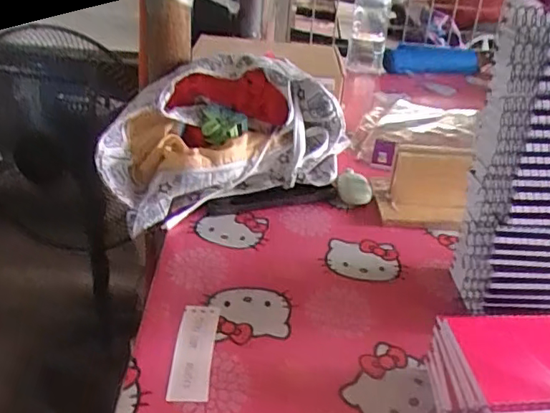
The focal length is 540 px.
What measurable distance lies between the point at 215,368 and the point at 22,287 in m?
1.318

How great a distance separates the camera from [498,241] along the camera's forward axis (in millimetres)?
458

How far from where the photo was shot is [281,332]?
486mm

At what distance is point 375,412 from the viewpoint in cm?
41.4

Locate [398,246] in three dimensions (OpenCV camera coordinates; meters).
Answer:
(0.140, 0.045, 0.610)

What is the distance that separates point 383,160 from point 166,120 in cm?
32.5

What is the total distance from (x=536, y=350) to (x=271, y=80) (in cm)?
43.5

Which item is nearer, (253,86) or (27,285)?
(253,86)

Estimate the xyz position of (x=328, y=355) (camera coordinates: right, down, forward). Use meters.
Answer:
(0.046, 0.129, 0.465)

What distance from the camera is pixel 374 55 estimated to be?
1161 millimetres

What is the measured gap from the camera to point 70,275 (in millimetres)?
1550

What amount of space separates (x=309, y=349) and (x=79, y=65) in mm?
891

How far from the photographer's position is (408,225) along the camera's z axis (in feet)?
2.088

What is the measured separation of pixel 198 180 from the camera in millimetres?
622

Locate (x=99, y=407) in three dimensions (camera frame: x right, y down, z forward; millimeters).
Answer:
(-434, 497, 1337)

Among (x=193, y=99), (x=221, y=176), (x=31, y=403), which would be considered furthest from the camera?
(x=31, y=403)

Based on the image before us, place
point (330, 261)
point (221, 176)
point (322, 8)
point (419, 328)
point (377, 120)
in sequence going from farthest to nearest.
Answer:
point (322, 8), point (377, 120), point (221, 176), point (330, 261), point (419, 328)

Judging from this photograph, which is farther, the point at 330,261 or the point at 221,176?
the point at 221,176

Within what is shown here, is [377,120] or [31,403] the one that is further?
[31,403]

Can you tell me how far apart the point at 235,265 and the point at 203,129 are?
204 mm

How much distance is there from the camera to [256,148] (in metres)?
0.670

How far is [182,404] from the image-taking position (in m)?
0.413

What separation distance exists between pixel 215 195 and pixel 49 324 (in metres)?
1.056
